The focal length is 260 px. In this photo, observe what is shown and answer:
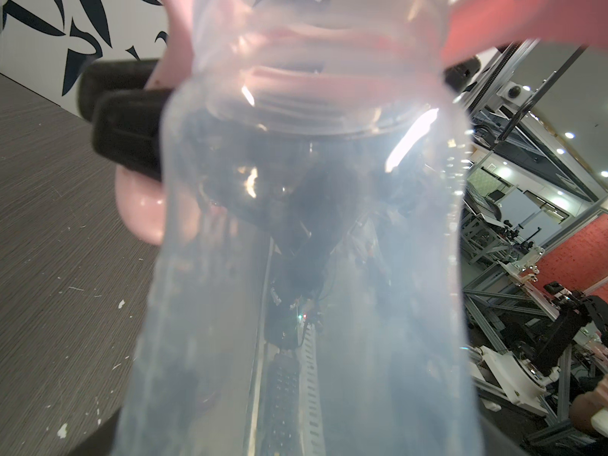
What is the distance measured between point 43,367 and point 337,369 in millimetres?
358

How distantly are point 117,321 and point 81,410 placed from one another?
0.10m

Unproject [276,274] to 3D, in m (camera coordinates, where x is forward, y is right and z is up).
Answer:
(0.070, -0.008, -0.012)

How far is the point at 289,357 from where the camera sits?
0.215 feet

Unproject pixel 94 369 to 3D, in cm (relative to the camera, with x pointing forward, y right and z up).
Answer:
(28.1, -23.9, -15.1)

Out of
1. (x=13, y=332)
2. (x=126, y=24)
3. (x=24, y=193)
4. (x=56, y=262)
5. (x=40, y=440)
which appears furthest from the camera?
(x=126, y=24)

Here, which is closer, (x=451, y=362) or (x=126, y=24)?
(x=451, y=362)

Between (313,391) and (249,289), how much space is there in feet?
0.09

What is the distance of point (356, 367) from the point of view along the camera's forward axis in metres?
0.07

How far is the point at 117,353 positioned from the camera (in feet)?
1.00

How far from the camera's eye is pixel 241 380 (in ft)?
0.21

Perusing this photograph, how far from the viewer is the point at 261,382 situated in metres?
0.06

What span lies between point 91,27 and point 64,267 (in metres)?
0.52

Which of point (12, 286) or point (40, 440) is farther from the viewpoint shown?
point (12, 286)

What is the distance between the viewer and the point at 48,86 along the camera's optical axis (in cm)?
57.1

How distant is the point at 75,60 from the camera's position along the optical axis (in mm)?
548

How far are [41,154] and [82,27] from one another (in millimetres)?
301

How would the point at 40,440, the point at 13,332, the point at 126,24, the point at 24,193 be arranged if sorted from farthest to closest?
the point at 126,24 → the point at 24,193 → the point at 13,332 → the point at 40,440

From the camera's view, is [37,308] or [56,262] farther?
[56,262]

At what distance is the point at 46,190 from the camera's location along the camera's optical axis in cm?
39.0

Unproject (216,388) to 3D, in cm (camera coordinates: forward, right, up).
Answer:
(6.4, -2.2, -3.8)

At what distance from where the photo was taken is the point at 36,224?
34.7 centimetres
